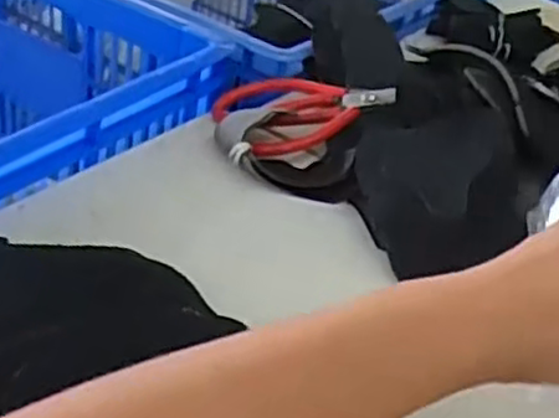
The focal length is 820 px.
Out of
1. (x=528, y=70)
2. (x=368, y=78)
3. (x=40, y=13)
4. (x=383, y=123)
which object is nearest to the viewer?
(x=383, y=123)

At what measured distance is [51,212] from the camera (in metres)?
0.522

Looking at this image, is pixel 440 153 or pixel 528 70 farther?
pixel 528 70

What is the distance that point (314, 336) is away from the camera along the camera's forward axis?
23.8cm

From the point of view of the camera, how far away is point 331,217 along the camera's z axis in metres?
0.557

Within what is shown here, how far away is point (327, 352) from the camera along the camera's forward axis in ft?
0.792

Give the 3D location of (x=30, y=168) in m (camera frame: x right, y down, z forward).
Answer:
(-0.169, -0.028, 0.566)

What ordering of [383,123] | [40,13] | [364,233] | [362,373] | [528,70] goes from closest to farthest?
[362,373], [364,233], [383,123], [528,70], [40,13]

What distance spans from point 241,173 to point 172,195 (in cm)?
5.5

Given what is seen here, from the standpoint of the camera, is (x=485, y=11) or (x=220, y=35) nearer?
(x=220, y=35)

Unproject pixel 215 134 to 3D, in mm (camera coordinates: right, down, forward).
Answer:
(-48, -56, 615)

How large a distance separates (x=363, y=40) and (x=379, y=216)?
22.1cm

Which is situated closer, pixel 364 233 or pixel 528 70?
pixel 364 233

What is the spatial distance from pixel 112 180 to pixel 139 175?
0.019 m

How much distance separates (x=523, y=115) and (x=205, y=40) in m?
0.286

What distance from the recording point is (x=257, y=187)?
578 millimetres

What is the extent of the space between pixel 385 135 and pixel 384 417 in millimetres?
357

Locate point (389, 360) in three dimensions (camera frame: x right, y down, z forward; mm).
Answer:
(34, 46, 250)

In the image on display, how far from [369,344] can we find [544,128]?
38.4cm

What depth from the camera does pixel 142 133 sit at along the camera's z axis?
0.664 metres

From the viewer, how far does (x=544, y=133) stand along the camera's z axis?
579mm

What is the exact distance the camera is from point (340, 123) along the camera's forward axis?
0.615m

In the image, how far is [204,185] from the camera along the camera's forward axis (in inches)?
22.65
